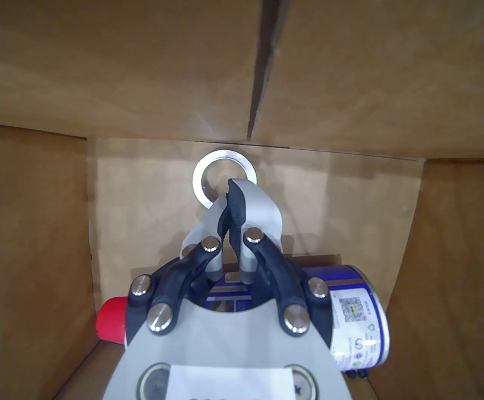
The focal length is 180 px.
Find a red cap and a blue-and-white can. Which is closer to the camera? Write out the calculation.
Red cap: pixel (109, 320), depth ≈ 13.0 cm
Blue-and-white can: pixel (355, 314), depth ≈ 9.8 cm
Comparison: 9.8 < 13.0
Closer: blue-and-white can
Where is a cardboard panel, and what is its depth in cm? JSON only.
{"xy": [45, 208], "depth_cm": 12.5}
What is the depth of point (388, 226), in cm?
14.7
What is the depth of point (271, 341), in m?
0.05
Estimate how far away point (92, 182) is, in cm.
16.0
